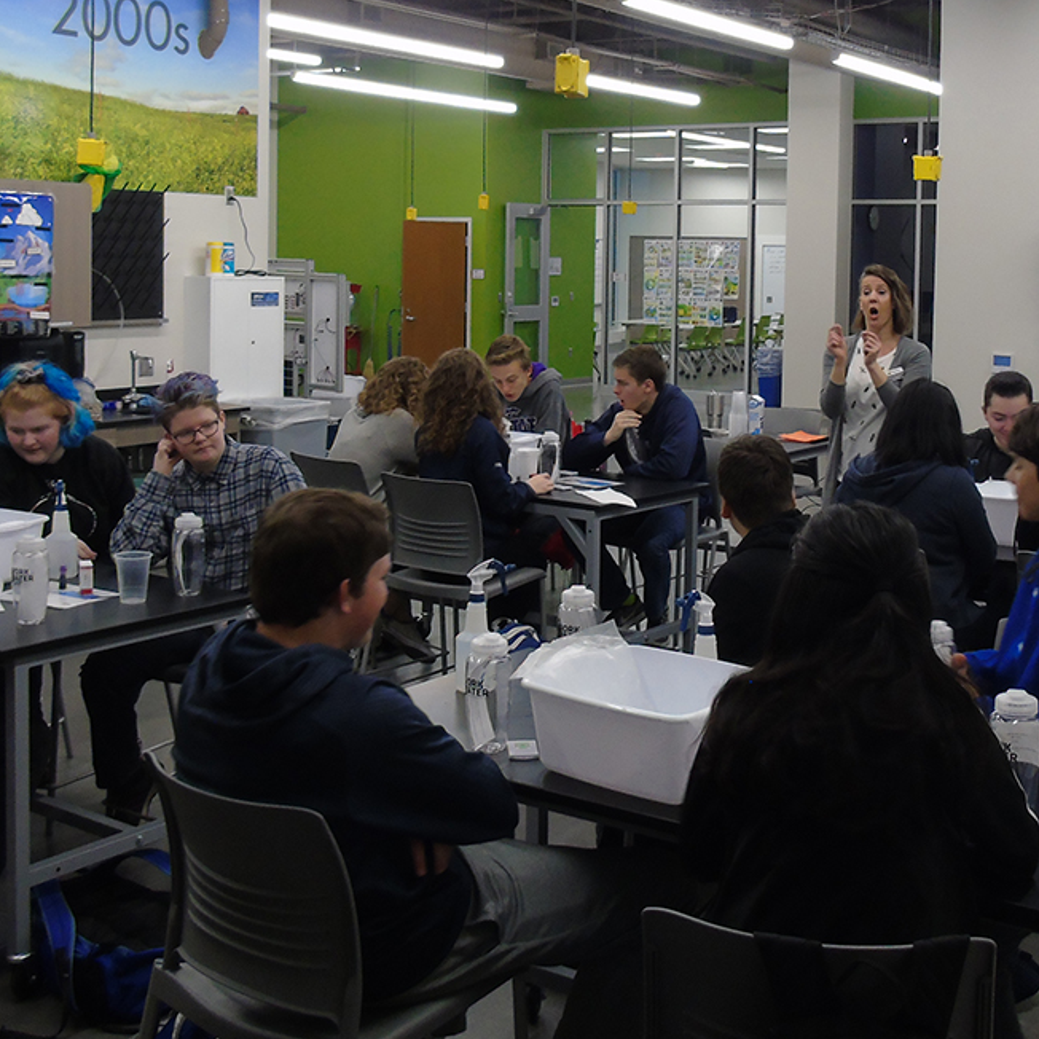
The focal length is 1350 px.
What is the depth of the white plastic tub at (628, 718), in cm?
219.1
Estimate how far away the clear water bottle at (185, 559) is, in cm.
340.2
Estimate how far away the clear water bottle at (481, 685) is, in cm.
243.2
